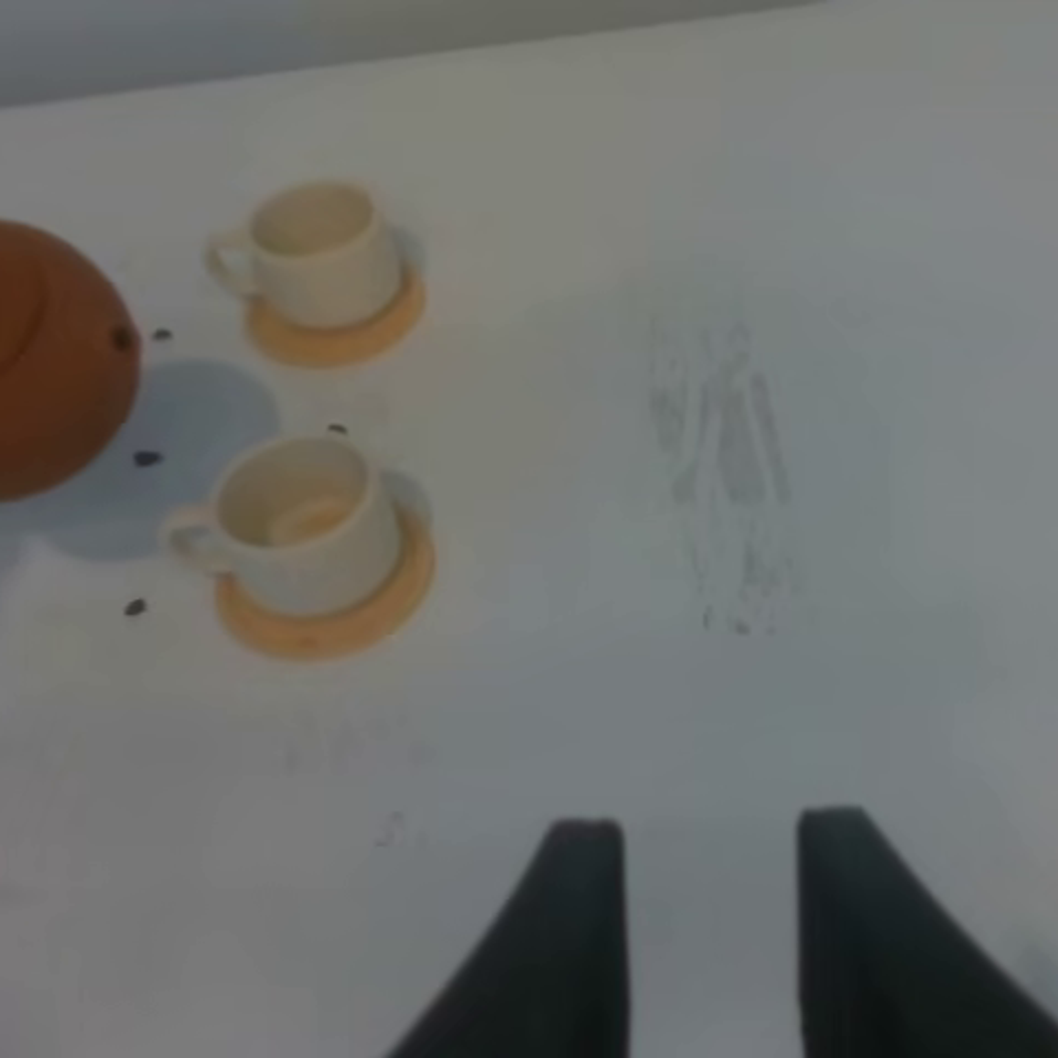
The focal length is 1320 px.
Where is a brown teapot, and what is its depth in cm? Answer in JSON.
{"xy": [14, 366], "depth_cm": 34.4}
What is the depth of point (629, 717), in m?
0.397
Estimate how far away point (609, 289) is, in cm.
53.2
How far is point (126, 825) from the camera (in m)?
0.387
